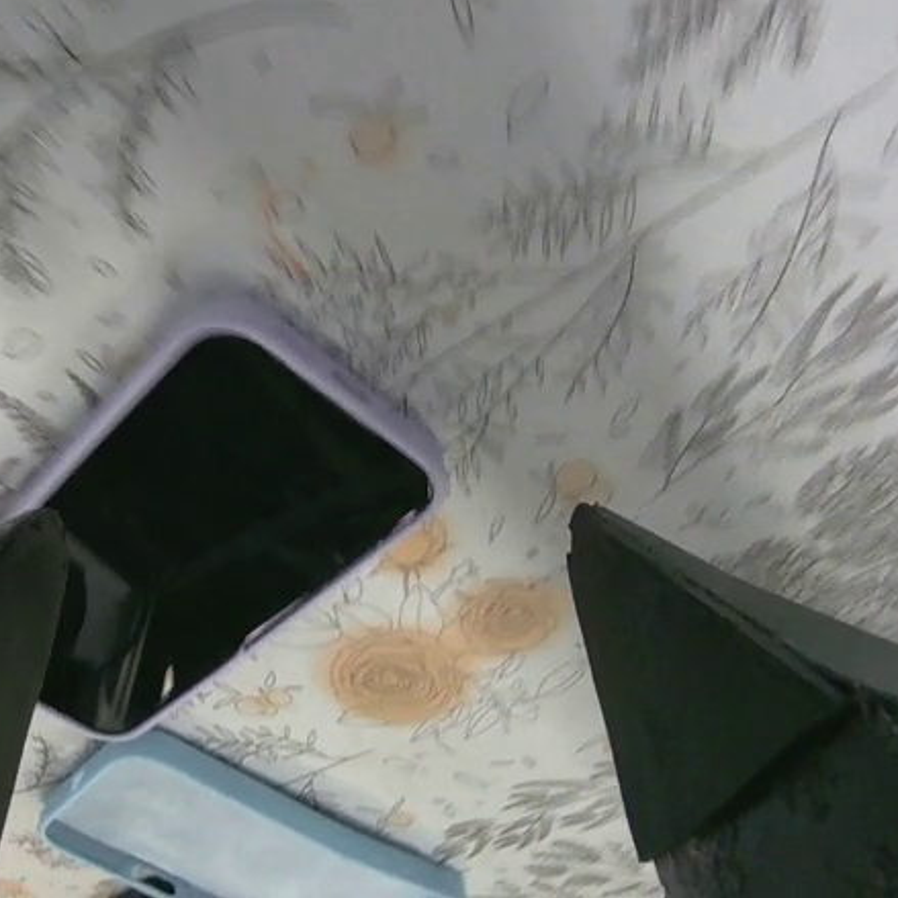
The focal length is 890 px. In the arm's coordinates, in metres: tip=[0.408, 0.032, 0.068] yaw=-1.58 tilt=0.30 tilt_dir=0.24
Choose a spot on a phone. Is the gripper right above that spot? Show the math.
Phone: pixel (248, 471)
Where the gripper would land: (336, 363)
Offset right in the picture ≈ -0.021 m
Offset up in the picture ≈ -0.028 m
Picture right, in the arm's axes = (cos(yaw), sin(yaw)) = (cos(-1.58), sin(-1.58)) = (-0.009, -1.000)
Picture up, in the arm's axes = (-sin(yaw), cos(yaw)) = (1.000, -0.009)
Move = offset right × picture right + offset up × picture up = -0.021 × (-0.009, -1.000) + (-0.028) × (1.000, -0.009) = (-0.028, 0.021) m
New position = tip + move = (0.408, 0.032) + (-0.028, 0.021) = (0.380, 0.053) m
Distance to move = √((-0.028)² + 0.021²) = 0.035 m
Lined up (within 0.02 m)? 0.035 ≥ 0.02, so no
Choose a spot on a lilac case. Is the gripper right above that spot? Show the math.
Lilac case: pixel (230, 316)
Where the gripper would land: (336, 363)
Offset right in the picture ≈ -0.022 m
Offset up in the picture ≈ 0.012 m
Picture right, in the arm's axes = (cos(yaw), sin(yaw)) = (cos(-1.58), sin(-1.58)) = (-0.009, -1.000)
Picture up, in the arm's axes = (-sin(yaw), cos(yaw)) = (1.000, -0.009)
Move = offset right × picture right + offset up × picture up = -0.022 × (-0.009, -1.000) + 0.012 × (1.000, -0.009) = (0.012, 0.022) m
New position = tip + move = (0.408, 0.032) + (0.012, 0.022) = (0.420, 0.054) m
Distance to move = √(0.012² + 0.022²) = 0.025 m
Lined up (within 0.02 m)? 0.025 ≥ 0.02, so no
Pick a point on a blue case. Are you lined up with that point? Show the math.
Blue case: pixel (162, 817)
Where the gripper would land: (336, 363)
Offset right in the picture ≈ -0.063 m
Offset up in the picture ≈ -0.196 m
Picture right, in the arm's axes = (cos(yaw), sin(yaw)) = (cos(-1.58), sin(-1.58)) = (-0.009, -1.000)
Picture up, in the arm's axes = (-sin(yaw), cos(yaw)) = (1.000, -0.009)
Move = offset right × picture right + offset up × picture up = -0.063 × (-0.009, -1.000) + (-0.196) × (1.000, -0.009) = (-0.195, 0.065) m
New position = tip + move = (0.408, 0.032) + (-0.195, 0.065) = (0.213, 0.097) m
Distance to move = √((-0.195)² + 0.065²) = 0.206 m
Lined up (within 0.02 m)? 0.206 ≥ 0.02, so no
